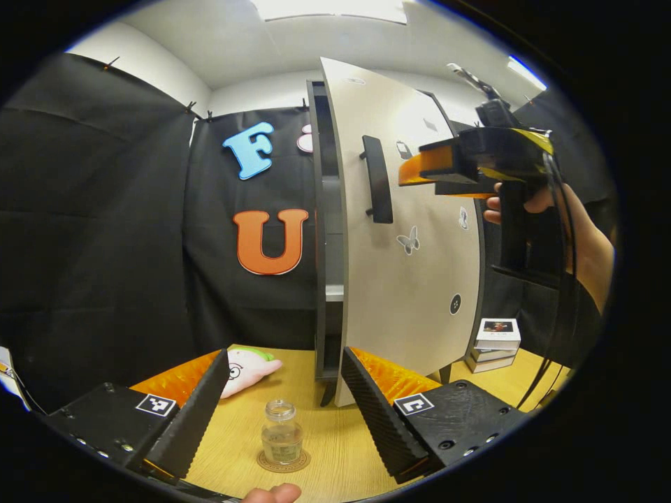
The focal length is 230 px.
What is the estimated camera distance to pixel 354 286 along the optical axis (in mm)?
267

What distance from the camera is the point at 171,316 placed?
65.9cm

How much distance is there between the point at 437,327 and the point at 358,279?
0.20 meters

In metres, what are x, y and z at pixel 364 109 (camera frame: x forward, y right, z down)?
(0.300, 0.062, -0.264)

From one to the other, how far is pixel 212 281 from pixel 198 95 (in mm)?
1498

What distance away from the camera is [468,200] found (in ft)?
1.33

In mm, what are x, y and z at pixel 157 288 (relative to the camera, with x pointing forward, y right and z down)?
(617, -639, 156)

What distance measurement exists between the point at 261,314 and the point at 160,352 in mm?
460

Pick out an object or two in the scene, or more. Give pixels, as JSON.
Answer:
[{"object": "cabinet door", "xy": [405, 237]}, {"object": "counter", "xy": [335, 446]}, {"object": "coaster", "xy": [298, 464]}]

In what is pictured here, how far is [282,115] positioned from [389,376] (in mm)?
1151

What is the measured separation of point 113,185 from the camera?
1.430 feet

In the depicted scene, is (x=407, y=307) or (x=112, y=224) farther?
(x=112, y=224)

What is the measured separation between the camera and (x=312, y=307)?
0.80 meters

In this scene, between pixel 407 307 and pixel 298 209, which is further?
pixel 298 209

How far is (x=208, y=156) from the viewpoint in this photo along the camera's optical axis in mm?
795

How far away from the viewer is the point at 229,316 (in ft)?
2.60

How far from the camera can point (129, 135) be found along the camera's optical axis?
44.3 centimetres

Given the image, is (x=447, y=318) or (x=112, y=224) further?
(x=112, y=224)
